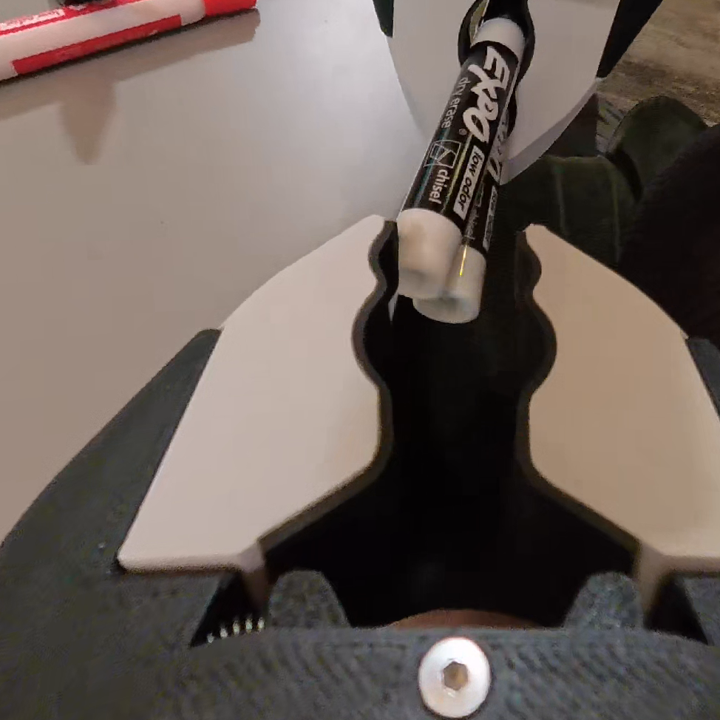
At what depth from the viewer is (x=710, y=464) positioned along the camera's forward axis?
69 mm

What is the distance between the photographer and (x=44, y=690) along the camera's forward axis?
64 mm

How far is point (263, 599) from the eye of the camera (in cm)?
7.2

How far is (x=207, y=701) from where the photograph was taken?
5.6 centimetres

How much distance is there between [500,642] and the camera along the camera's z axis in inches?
2.18

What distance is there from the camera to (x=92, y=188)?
0.23 m

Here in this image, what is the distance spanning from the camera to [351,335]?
96mm

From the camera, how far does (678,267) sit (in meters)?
0.22

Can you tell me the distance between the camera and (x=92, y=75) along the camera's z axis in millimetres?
245
